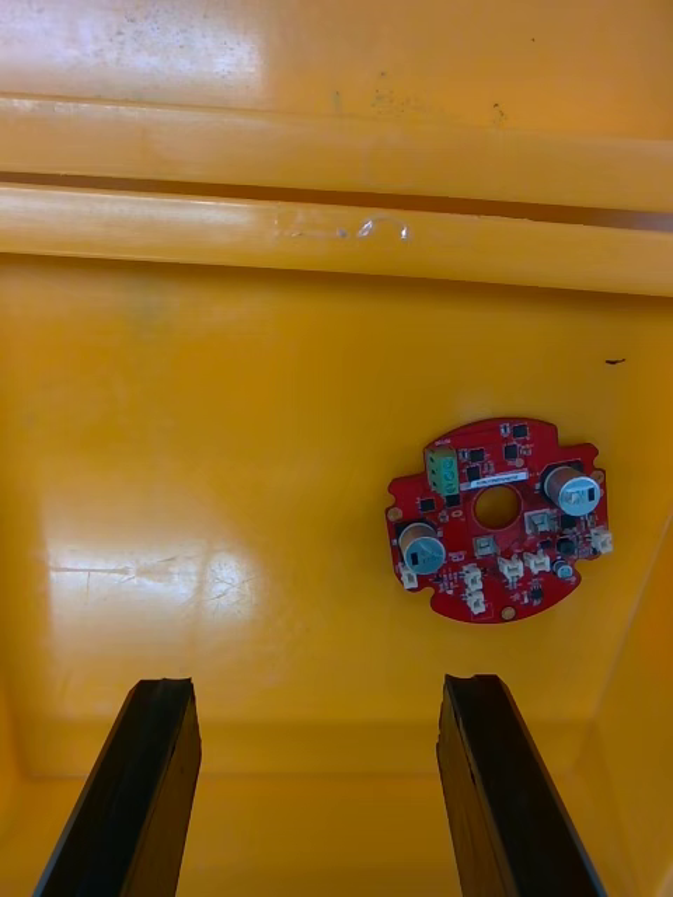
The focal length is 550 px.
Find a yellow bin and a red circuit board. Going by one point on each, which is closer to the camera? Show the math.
Yellow bin: at (223, 300), depth ≈ 19.8 cm
Red circuit board: at (536, 450), depth ≈ 22.2 cm
Depths: 19.8 < 22.2
Closer to the camera: yellow bin
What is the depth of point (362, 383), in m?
0.213
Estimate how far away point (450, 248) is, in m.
0.131
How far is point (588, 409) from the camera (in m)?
0.221
